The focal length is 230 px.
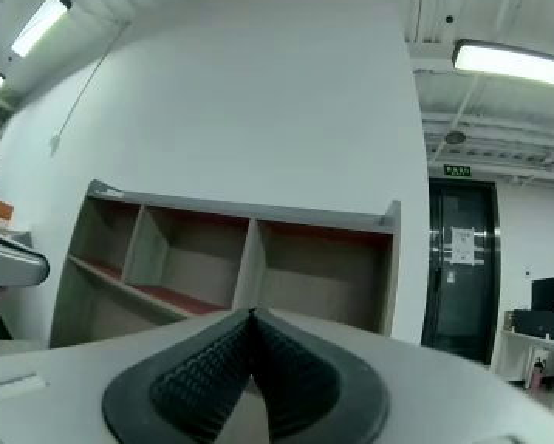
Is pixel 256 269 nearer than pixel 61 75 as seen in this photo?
Yes

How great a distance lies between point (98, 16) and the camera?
120.0cm

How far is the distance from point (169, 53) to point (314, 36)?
2.454 feet

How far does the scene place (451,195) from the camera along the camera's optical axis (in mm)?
2767

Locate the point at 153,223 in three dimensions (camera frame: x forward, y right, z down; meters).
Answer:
(0.559, -0.322, 0.009)

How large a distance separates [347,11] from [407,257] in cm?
90.6

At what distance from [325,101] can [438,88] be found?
1852 mm

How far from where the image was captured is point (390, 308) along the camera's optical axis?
13.52 inches

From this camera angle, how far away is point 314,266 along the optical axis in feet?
1.670

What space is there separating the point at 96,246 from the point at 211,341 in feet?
2.706

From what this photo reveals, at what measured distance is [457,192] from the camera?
274.7cm

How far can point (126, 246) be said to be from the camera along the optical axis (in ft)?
2.171

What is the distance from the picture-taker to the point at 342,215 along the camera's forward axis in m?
0.515

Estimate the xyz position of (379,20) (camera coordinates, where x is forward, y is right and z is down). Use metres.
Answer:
(0.628, 0.394, -0.706)

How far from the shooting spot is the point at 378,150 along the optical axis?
1.735 ft

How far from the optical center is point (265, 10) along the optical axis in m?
0.807

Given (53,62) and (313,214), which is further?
(53,62)

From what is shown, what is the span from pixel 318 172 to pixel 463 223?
3141 mm

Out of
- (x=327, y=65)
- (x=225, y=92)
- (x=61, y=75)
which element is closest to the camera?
(x=327, y=65)

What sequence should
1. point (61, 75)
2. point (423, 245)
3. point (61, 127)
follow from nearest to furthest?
point (423, 245), point (61, 127), point (61, 75)

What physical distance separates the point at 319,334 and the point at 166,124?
35.21 inches

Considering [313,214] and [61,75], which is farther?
[61,75]

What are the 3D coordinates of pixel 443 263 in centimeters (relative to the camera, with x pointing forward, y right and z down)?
(263.6, 208.6, 55.7)
